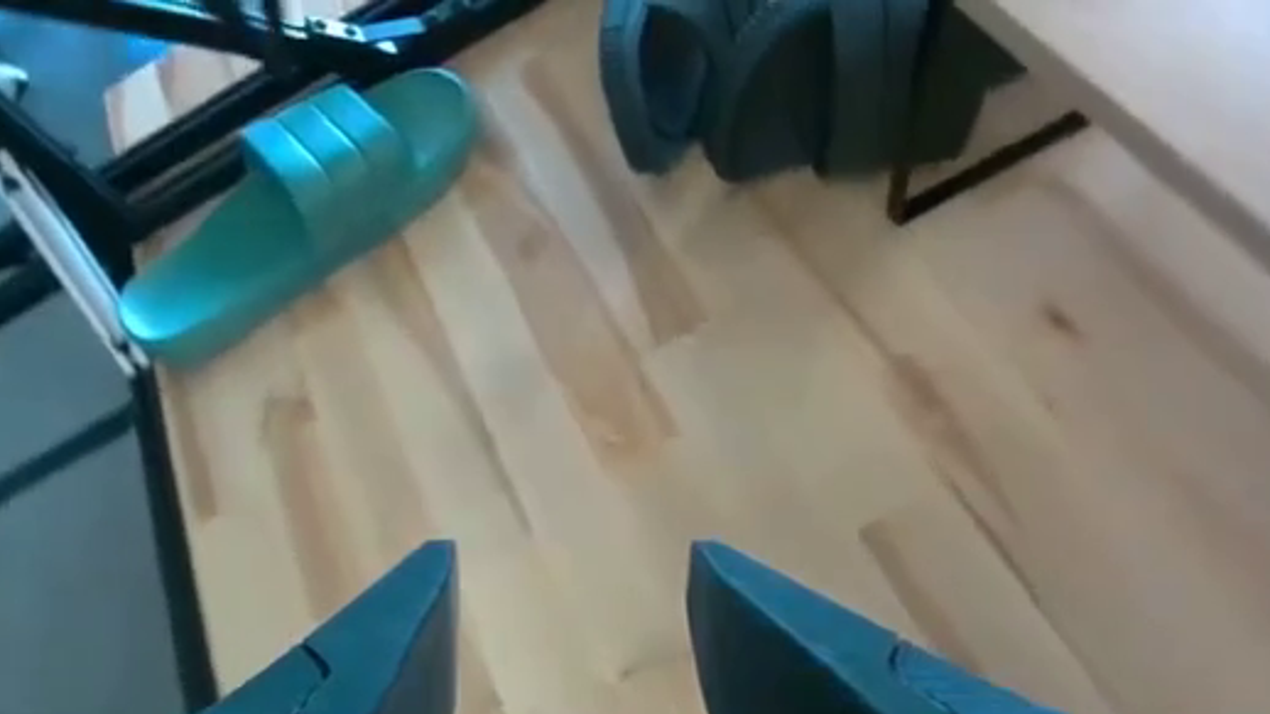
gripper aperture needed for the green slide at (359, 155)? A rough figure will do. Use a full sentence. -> The green slide at (359, 155) is approximately 9 cm in width.
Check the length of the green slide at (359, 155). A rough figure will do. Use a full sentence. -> From one end to the other, the green slide at (359, 155) is roughly 26 cm.
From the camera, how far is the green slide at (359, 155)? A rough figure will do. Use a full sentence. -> In this image, the depth of the green slide at (359, 155) is roughly 46 cm.
